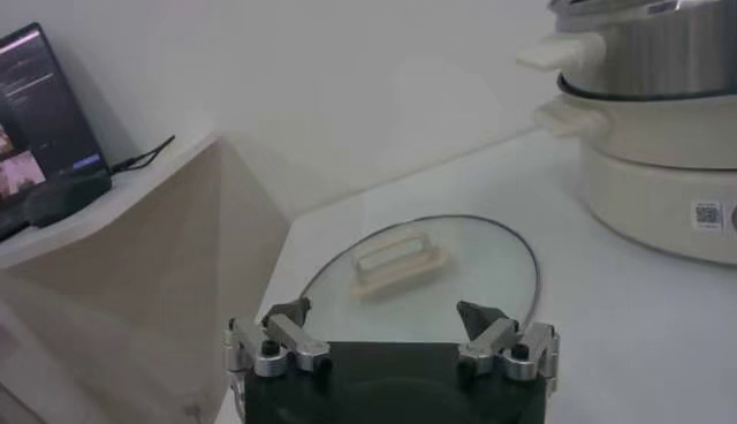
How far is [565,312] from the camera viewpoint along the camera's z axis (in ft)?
1.046

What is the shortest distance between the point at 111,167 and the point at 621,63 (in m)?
0.764

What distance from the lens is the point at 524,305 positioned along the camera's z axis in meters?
0.339

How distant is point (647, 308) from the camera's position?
0.962 ft

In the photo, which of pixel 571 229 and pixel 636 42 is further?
pixel 571 229

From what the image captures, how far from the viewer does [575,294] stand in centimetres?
33.1

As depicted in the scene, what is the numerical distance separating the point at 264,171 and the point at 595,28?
0.551m

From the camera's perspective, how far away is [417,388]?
13.3 centimetres

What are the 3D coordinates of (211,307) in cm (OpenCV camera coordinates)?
(-34.2, 20.0, 81.1)

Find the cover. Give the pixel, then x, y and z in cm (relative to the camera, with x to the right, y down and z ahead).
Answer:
(484,277), at (11.7, 6.5, 39.0)

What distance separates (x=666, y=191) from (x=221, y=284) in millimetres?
750

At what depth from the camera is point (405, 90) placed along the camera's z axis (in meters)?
0.627

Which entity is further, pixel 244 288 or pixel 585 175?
pixel 244 288

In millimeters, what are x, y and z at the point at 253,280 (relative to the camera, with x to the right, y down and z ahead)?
(-241, 138, 784)

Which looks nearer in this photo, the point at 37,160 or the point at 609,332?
the point at 609,332

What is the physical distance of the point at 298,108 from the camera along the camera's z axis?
25.24 inches

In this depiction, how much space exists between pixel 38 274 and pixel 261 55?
2.155ft

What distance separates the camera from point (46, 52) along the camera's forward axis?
59.2 cm
